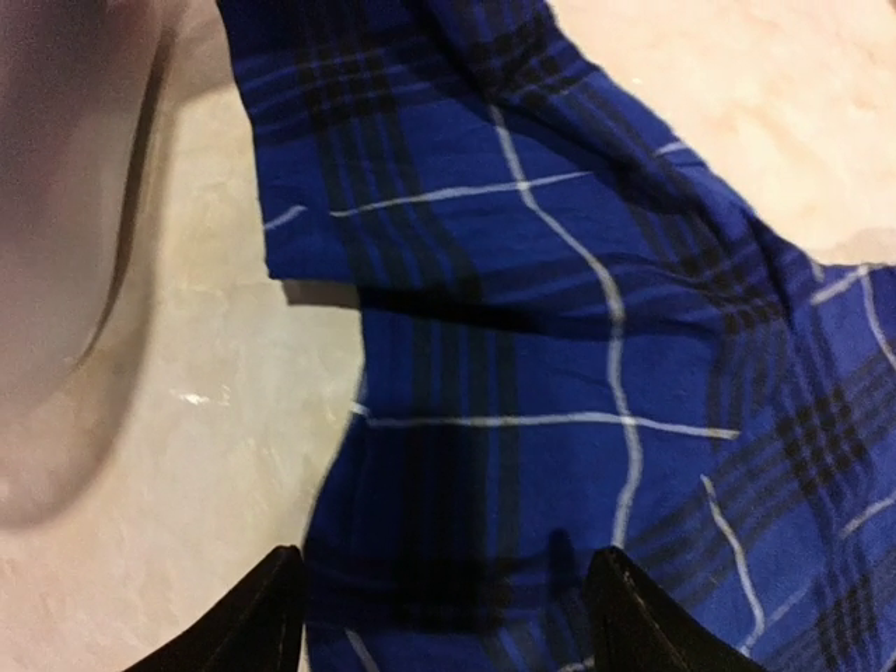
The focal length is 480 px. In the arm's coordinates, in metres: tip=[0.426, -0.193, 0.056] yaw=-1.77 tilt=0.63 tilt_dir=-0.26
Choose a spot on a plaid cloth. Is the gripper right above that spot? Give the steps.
Plaid cloth: pixel (608, 363)
Going straight down, the gripper lands at: (439, 528)
Gap right in the image ~ 0.058 m
Gap up in the image ~ 0.051 m
Image right, in the arm's axes = (cos(yaw), sin(yaw)) = (cos(-1.77), sin(-1.77)) = (-0.198, -0.980)
Image up, in the arm's axes = (-sin(yaw), cos(yaw)) = (0.980, -0.198)
Move = gap right * image right + gap up * image up = 0.058 * (-0.198, -0.980) + 0.051 * (0.980, -0.198) = (0.038, -0.067) m
New position = tip + move = (0.426, -0.193) + (0.038, -0.067) = (0.464, -0.260) m
Distance to move = sqrt(0.038**2 + (-0.067)**2) = 0.077 m
Lined up (within 0.02 m)? 0.077 >= 0.02, so no
